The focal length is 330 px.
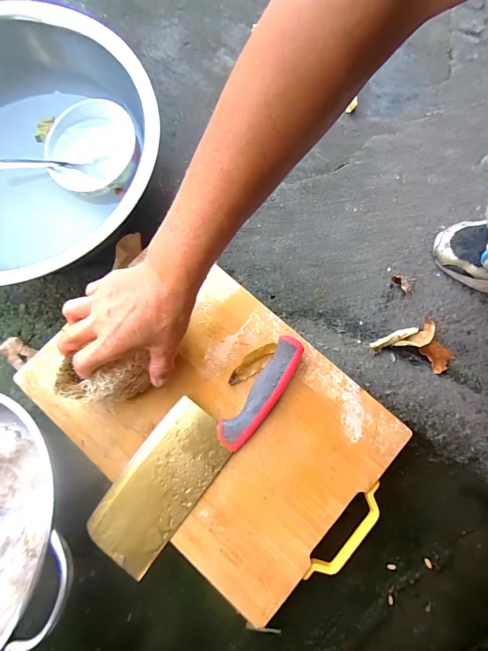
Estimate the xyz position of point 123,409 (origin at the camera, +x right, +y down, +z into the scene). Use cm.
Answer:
(-13.7, 9.5, 36.9)

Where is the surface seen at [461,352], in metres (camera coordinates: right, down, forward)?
(0.287, 0.035, 0.430)

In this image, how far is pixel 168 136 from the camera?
1.637ft

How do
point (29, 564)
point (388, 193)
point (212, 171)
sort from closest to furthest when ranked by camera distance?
point (212, 171)
point (29, 564)
point (388, 193)

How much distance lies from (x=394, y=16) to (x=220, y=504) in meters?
0.404

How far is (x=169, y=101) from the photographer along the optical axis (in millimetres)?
508

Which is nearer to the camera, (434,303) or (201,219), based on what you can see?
(201,219)

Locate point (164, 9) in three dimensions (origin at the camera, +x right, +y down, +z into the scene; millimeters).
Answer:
(-130, -518, 534)

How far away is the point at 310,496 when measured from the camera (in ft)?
1.160

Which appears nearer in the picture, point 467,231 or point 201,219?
point 201,219

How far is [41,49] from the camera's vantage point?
43.1 cm

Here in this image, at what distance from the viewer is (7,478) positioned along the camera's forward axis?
387 mm

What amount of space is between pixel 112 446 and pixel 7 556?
0.527 ft

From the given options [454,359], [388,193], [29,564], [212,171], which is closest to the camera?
[212,171]

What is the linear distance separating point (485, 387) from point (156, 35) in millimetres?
720

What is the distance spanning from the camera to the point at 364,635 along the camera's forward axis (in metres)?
0.374

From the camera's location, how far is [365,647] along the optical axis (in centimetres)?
37.3

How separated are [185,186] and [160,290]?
78 mm

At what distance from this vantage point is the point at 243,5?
54.3 cm

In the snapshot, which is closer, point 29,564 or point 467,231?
point 29,564

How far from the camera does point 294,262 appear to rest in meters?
0.458

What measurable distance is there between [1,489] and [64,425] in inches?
4.68

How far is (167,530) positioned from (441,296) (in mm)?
448
